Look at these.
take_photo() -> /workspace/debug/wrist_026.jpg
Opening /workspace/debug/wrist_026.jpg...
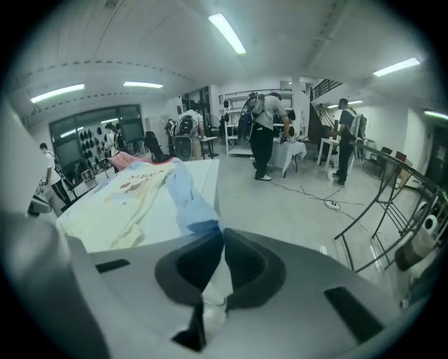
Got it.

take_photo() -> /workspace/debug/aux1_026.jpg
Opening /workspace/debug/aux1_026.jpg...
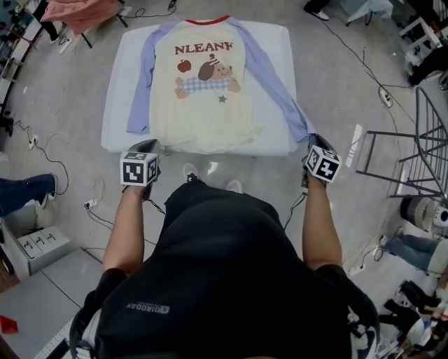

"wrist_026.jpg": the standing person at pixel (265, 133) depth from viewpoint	144 centimetres.
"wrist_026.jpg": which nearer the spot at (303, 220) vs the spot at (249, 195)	The spot at (303, 220).
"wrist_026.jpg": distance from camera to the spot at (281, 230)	99 centimetres.
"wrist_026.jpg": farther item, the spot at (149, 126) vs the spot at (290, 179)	The spot at (149, 126).
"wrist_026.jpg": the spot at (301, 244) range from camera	80 centimetres.
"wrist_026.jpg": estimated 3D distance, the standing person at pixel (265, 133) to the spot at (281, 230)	130 centimetres.
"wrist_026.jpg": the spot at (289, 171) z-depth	214 centimetres.
